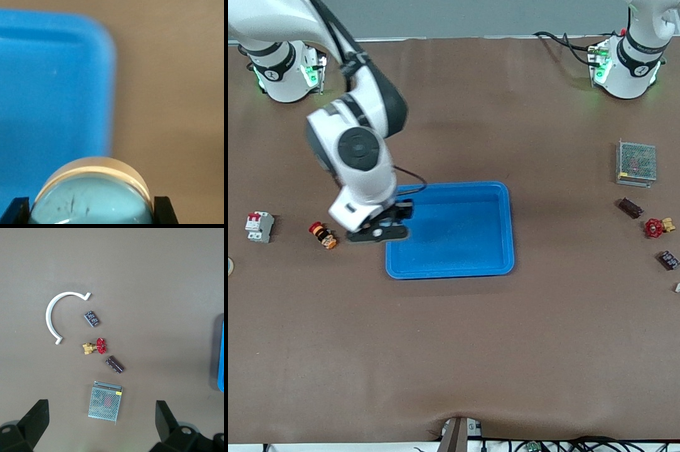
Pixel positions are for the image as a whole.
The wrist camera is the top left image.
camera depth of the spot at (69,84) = 29 centimeters
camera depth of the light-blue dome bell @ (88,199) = 13 centimeters
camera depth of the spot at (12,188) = 31 centimeters
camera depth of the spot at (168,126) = 31 centimeters
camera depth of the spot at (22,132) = 30 centimeters
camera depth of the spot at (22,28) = 26 centimeters
